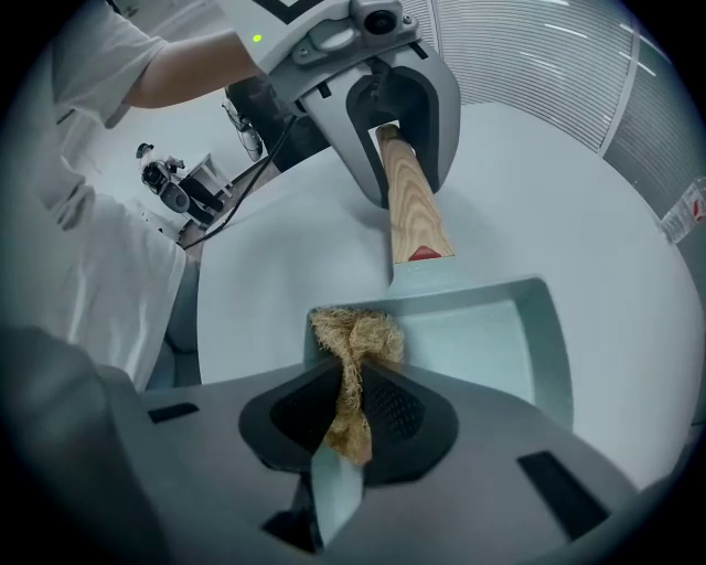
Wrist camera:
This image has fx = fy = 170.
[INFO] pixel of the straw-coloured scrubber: (356, 328)
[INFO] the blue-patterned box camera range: Not visible.
